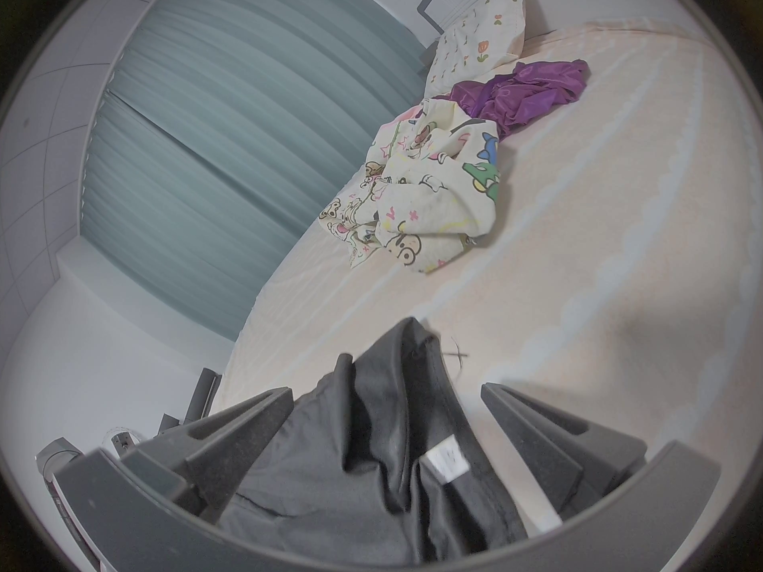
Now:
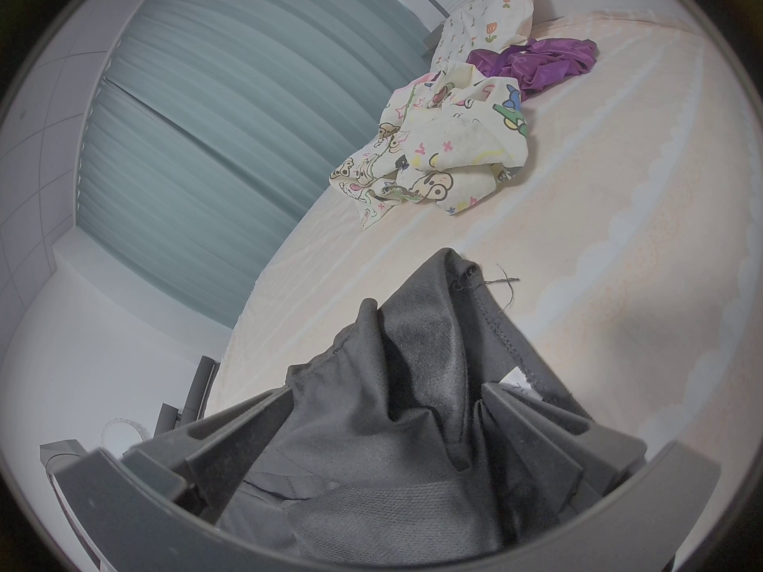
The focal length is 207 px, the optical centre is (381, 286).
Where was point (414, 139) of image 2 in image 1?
[387, 200]
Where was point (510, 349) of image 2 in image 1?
[451, 418]
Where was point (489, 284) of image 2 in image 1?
[443, 354]
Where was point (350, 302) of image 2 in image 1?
[335, 346]
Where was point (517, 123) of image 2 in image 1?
[486, 184]
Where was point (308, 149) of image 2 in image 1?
[308, 167]
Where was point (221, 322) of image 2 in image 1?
[223, 335]
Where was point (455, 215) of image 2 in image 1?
[426, 274]
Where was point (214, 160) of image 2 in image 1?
[216, 177]
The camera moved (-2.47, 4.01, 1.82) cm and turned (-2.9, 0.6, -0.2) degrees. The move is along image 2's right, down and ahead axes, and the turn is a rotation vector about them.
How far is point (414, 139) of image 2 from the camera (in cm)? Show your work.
In image 1: (387, 200)
Lens distortion: too large to triangulate
Depth by eye: about 15.1 cm
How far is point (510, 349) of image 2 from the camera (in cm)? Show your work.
In image 1: (451, 418)
Lens distortion: too large to triangulate
Depth by eye: about 8.9 cm
